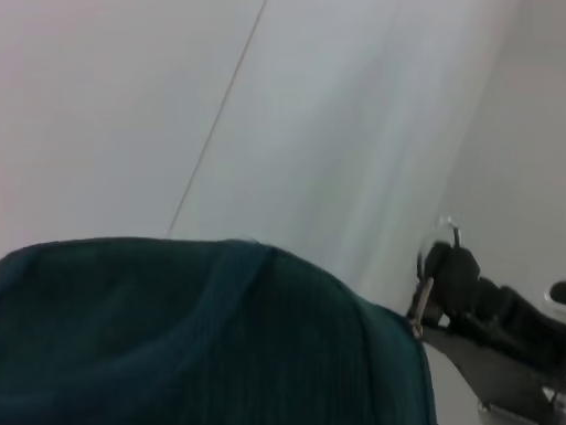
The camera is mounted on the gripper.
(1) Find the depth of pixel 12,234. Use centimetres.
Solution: 57.2
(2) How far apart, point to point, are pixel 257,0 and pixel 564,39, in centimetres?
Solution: 117.5
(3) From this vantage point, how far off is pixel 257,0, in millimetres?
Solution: 754
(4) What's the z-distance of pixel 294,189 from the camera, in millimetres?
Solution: 976
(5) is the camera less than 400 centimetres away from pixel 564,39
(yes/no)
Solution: Yes
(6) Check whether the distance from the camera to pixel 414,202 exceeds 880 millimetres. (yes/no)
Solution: Yes
